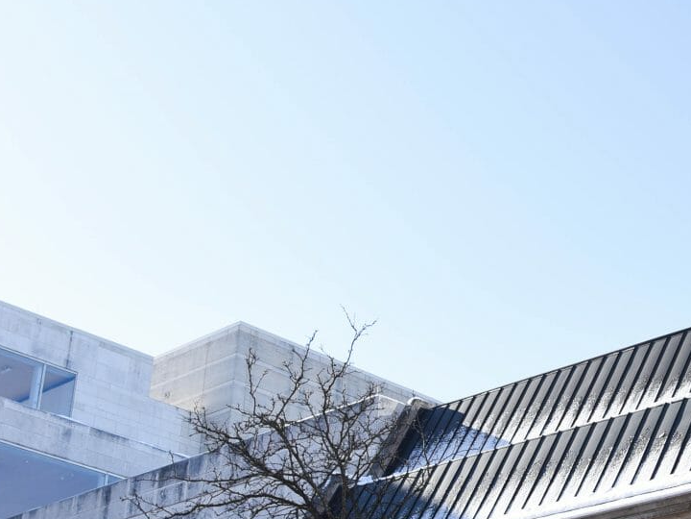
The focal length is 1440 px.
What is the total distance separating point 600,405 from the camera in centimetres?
3082

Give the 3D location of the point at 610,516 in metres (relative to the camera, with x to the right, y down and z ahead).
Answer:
(5.11, 4.95, 27.16)

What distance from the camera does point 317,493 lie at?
2398cm

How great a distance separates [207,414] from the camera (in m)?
67.8

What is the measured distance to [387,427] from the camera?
37459mm

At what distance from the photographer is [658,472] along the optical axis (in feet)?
90.1

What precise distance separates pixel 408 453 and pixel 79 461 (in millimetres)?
24452

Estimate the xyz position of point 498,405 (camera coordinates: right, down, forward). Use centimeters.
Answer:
(364, 345, 3392)

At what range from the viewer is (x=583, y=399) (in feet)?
103

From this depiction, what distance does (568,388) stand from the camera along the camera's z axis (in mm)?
32037

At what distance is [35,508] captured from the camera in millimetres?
52391

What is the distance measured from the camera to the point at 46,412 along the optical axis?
5931 cm

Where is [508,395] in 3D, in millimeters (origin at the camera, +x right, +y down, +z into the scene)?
(3858, 3220, 33852)
